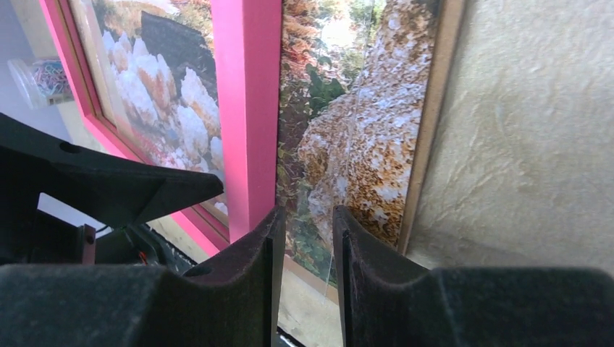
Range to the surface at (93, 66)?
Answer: It's about 0.326 metres away.
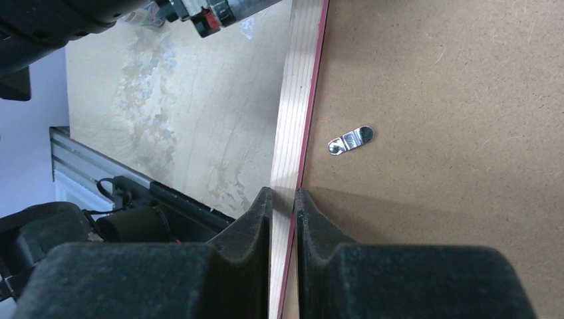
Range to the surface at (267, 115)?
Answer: It's about 0.251 metres away.
